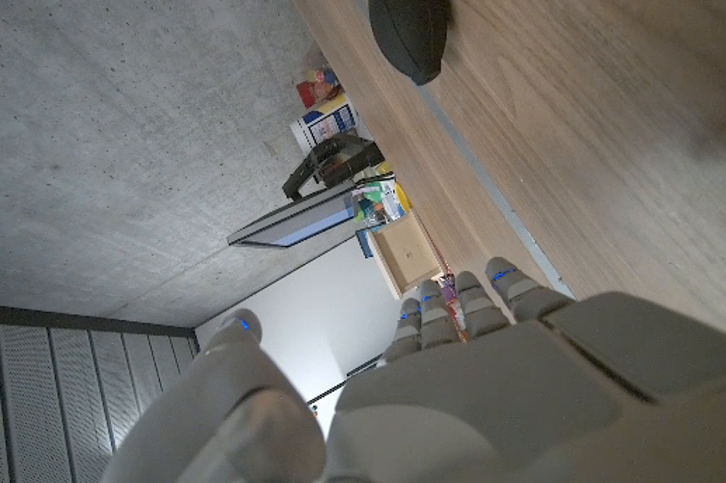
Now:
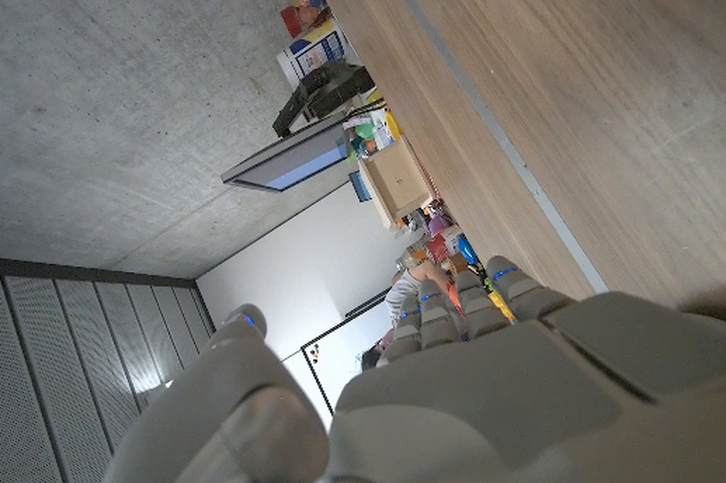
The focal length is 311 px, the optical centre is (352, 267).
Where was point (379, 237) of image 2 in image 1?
[384, 293]
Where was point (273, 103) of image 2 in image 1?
[284, 163]
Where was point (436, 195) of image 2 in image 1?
[447, 271]
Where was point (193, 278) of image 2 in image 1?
[192, 327]
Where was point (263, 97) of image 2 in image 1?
[275, 159]
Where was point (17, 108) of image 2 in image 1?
[35, 166]
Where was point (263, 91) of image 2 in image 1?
[275, 154]
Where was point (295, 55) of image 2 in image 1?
[308, 125]
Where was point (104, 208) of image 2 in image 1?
[109, 258]
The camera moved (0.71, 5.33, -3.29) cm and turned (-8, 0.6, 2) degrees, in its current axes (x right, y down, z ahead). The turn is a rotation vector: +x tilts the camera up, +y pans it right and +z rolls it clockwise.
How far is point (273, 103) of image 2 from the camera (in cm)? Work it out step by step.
Match in image 1: (284, 163)
Lens distortion: small, but non-square pixels can throw off triangulation
Depth by eye ≈ 138.4 cm
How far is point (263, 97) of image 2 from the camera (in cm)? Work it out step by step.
Match in image 1: (275, 159)
Lens distortion: small, but non-square pixels can throw off triangulation
Depth by eye ≈ 132.6 cm
